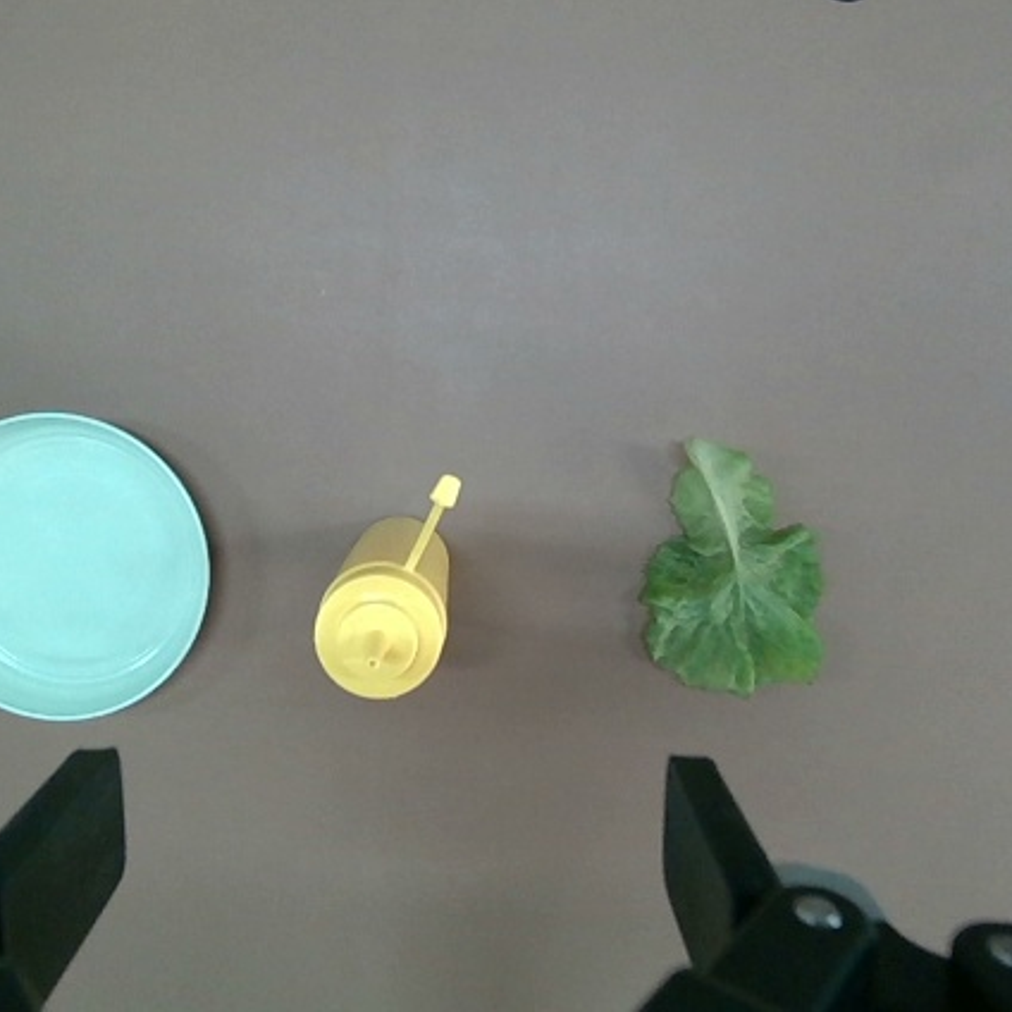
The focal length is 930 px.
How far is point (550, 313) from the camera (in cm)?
58.6
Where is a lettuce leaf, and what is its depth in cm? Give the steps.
Location: (733, 576)
Edges: (731, 449), (731, 693)
Apparent span = 693 − 449 = 244 px
True span ≈ 15.5 cm
Depth = focal length × true span ÷ apparent span = 930 × 15.5 ÷ 244 = 59.1 cm
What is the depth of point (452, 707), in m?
0.61
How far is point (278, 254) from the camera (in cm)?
58.8
